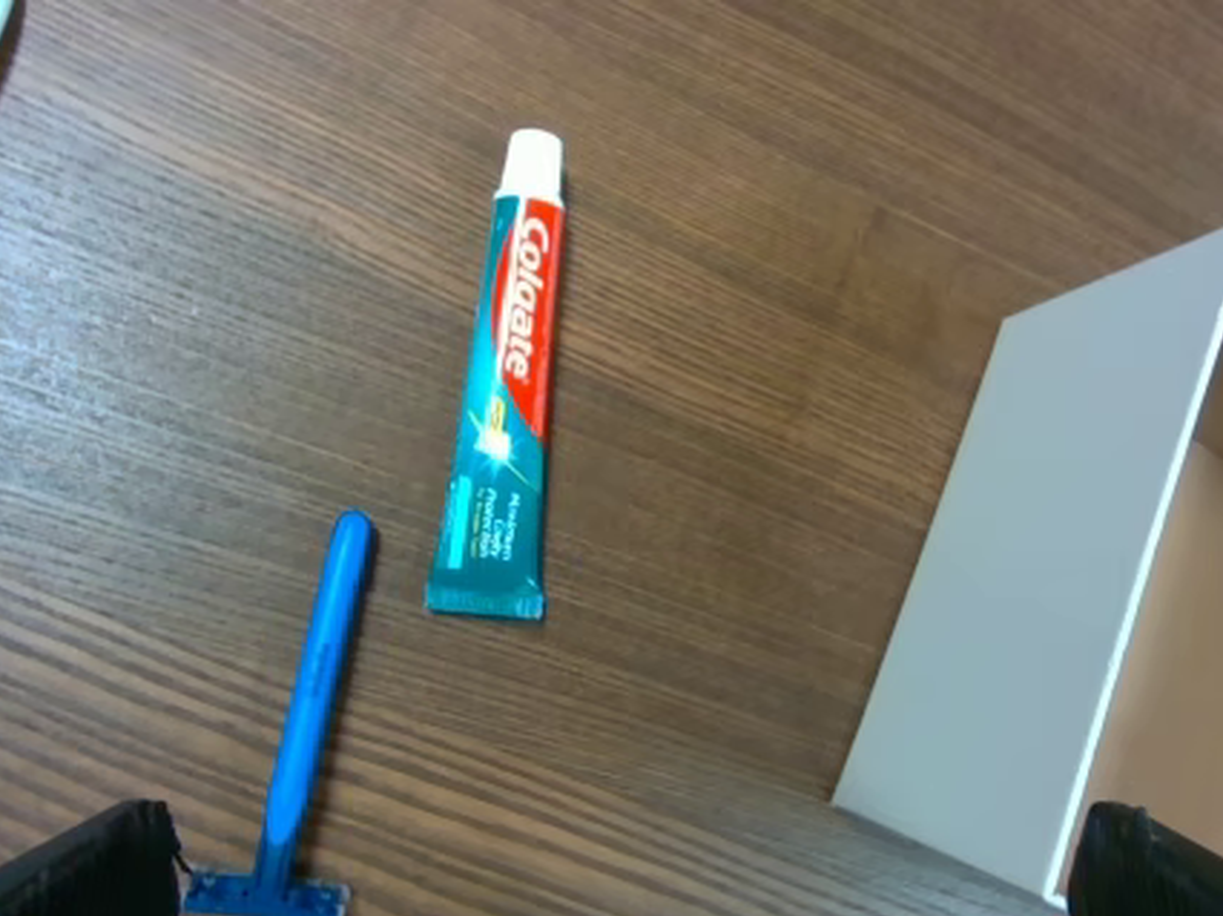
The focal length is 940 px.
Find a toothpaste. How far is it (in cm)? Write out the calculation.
Position in the image: (486, 584)
Endpoints: (484, 617), (505, 155)
Size in the image = √((505 - 484)² + (617 - 155)²) = 462 px
True size ≈ 13.7 cm
Depth = focal length × true size / size in the image = 940 × 13.7 / 462 = 27.9 cm
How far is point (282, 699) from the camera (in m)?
0.26
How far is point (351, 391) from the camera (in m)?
0.27
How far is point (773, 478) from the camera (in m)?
0.31
